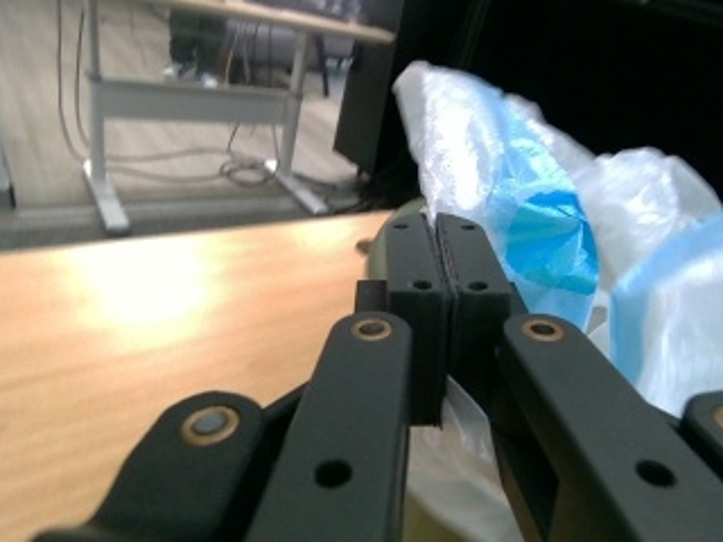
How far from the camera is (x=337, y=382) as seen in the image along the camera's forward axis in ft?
0.21

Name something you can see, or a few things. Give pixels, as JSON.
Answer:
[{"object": "bag", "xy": [712, 306]}]

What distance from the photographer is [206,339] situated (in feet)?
1.37

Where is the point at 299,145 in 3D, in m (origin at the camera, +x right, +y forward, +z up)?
(-0.328, 2.693, 0.680)

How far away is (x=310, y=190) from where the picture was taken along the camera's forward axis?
2.22 meters

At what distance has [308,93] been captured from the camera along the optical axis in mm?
3636

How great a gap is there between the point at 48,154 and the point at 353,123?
46.93 inches

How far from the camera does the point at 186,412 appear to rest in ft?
0.20

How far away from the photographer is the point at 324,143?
9.206ft

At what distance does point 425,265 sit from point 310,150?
267.0 centimetres

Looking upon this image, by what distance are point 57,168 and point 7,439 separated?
1868 millimetres

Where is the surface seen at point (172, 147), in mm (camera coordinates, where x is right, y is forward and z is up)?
(-851, 2302, 561)

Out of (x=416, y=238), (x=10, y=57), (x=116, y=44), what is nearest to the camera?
(x=416, y=238)

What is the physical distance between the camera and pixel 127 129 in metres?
2.35

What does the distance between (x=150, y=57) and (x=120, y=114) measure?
6.536ft

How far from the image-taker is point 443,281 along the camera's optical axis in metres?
0.09

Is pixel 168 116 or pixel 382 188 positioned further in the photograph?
pixel 382 188

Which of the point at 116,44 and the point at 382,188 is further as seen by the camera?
the point at 116,44
